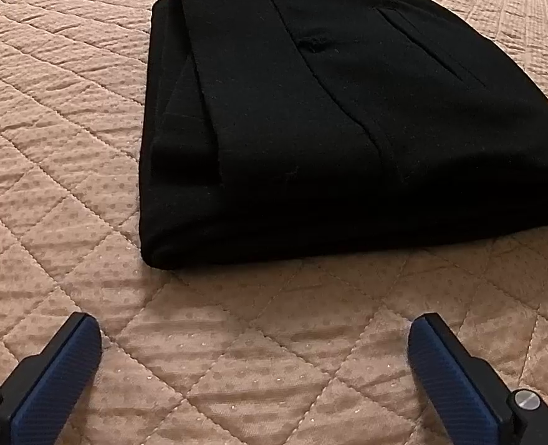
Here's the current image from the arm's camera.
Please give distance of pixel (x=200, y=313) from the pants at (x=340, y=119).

about 79mm

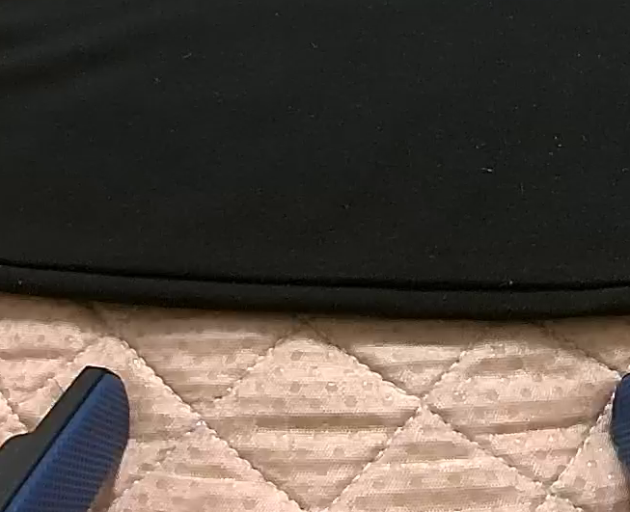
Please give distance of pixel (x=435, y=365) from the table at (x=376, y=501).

about 30mm

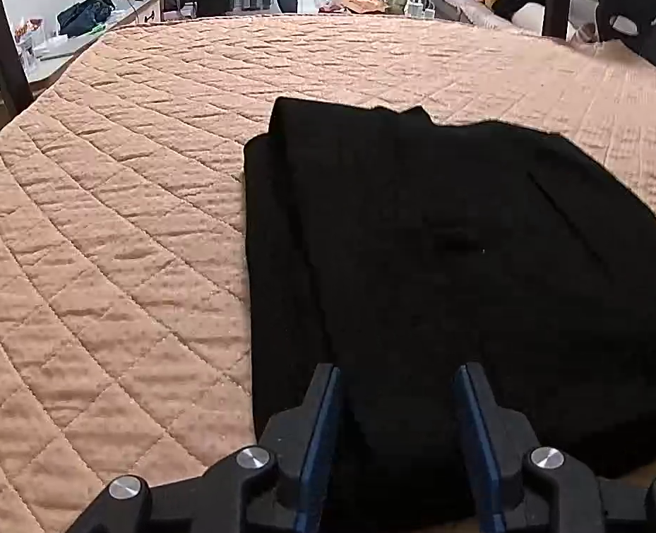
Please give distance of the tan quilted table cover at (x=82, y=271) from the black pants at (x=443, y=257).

about 164mm

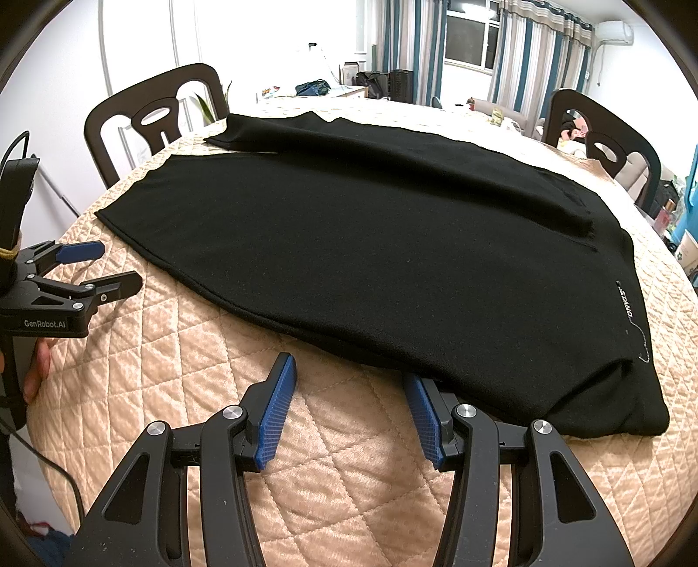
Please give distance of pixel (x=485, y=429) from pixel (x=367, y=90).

about 3512mm

